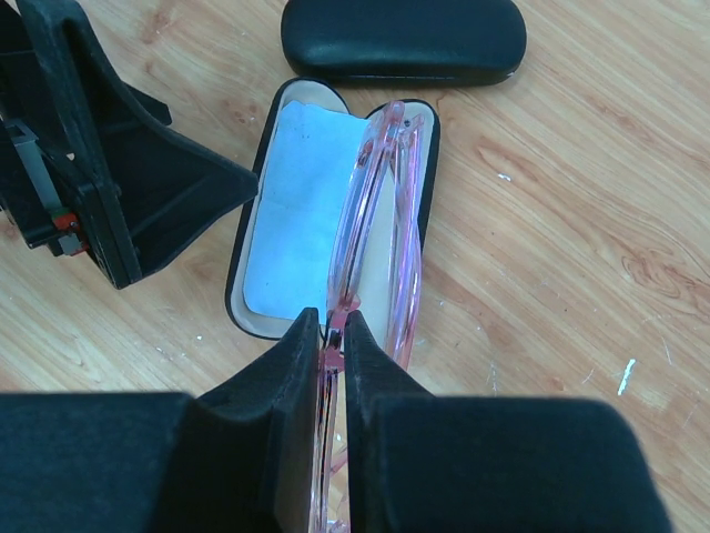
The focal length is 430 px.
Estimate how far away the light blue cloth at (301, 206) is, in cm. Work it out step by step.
Real size ≈ 13.4 cm
Endpoints: (278, 317), (323, 109)
Apparent size = √((323 − 278)² + (317 − 109)²) = 213 px
Depth = focal length × real size / apparent size = 430 × 13.4 / 213 = 27.1 cm
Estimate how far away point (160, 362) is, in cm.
27.3
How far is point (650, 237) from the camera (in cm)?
29.7
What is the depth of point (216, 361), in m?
0.275
